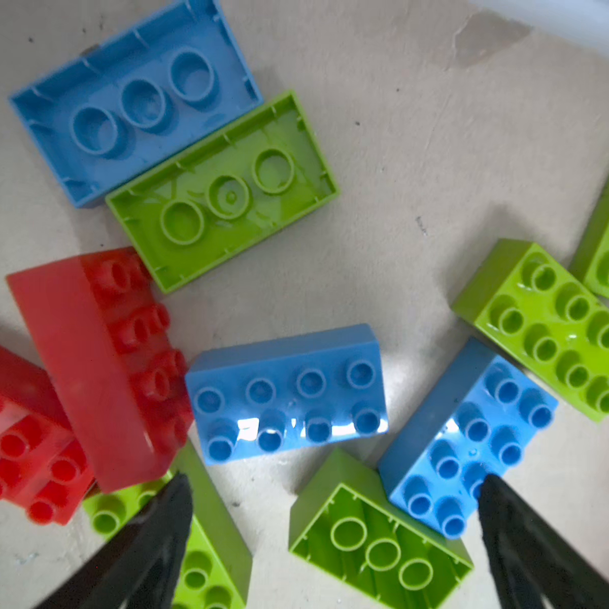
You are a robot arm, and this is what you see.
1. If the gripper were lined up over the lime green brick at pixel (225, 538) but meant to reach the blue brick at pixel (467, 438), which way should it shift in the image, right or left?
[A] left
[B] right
[B]
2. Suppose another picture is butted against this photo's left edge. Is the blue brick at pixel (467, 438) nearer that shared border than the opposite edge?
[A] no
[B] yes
[A]
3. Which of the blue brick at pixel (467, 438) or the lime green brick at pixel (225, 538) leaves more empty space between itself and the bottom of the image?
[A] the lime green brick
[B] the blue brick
[B]
